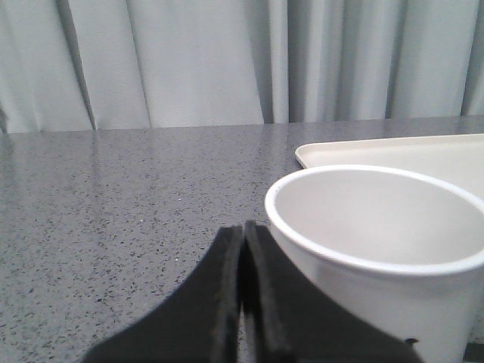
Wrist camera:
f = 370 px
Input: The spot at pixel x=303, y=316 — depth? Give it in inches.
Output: 2.5 inches.
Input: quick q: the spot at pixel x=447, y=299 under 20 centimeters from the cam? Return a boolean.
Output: True
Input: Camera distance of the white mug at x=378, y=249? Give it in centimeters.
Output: 20.4 centimeters.
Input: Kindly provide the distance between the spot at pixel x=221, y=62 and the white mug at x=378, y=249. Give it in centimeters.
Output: 41.5 centimeters.
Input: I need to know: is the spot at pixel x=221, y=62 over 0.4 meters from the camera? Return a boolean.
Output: True
